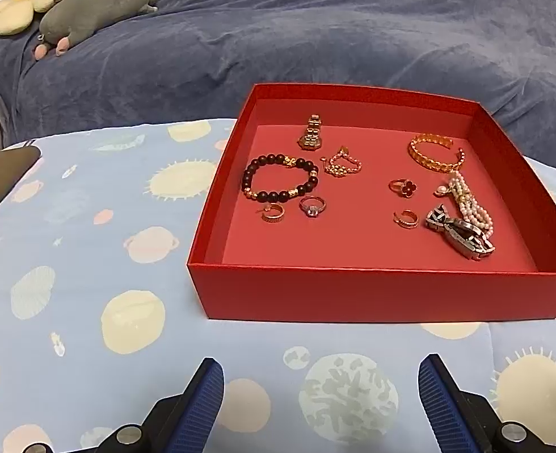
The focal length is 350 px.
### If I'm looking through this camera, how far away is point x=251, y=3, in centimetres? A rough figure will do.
94 centimetres.

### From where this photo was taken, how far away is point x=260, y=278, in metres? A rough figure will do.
0.17 metres.

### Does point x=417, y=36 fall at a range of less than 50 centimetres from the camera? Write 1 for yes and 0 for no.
0

